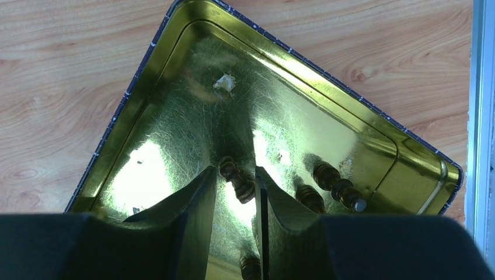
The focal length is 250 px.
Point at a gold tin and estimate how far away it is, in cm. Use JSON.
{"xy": [229, 96], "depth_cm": 15.9}
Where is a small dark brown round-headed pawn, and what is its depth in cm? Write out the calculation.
Position in the image: (308, 196)
Edge pixels: (297, 189), (324, 206)
Apparent span = sqrt((324 - 297)^2 + (206 - 189)^2) = 32 px
True span: about 2.1 cm
Distance from the camera = focal length * true span / apparent span = 250 * 2.1 / 32 = 16.4 cm
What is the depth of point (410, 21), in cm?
16.4
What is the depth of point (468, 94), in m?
0.181
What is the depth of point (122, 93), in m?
0.153
